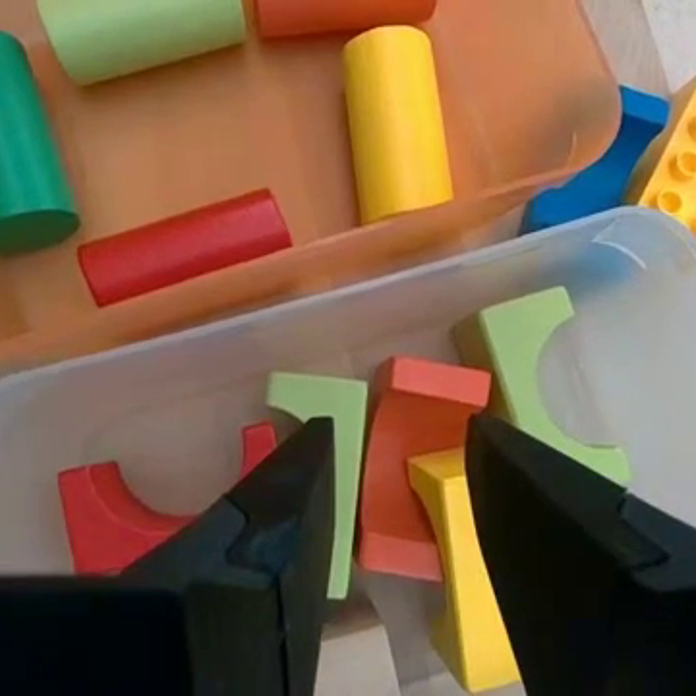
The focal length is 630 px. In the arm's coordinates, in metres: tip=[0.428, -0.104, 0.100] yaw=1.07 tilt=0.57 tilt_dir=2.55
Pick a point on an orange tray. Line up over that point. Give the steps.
Orange tray: pixel (296, 184)
Spot straight below the gripper: (357, 465)
Offset right in the image ~ -0.019 m
Offset up in the image ~ 0.096 m
Image right, in the arm's axes = (cos(yaw), sin(yaw)) = (cos(1.07), sin(1.07)) = (0.480, 0.877)
Image up, in the arm's axes = (-sin(yaw), cos(yaw)) = (-0.877, 0.480)
Move = offset right * image right + offset up * image up = -0.019 * (0.480, 0.877) + 0.096 * (-0.877, 0.480) = (-0.093, 0.029) m
Goal = tip + move = (0.428, -0.104) + (-0.093, 0.029) = (0.335, -0.075) m
Distance to move = sqrt((-0.093)**2 + 0.029**2) = 0.097 m
Already lined up (within 0.02 m)? 0.097 >= 0.02, so no
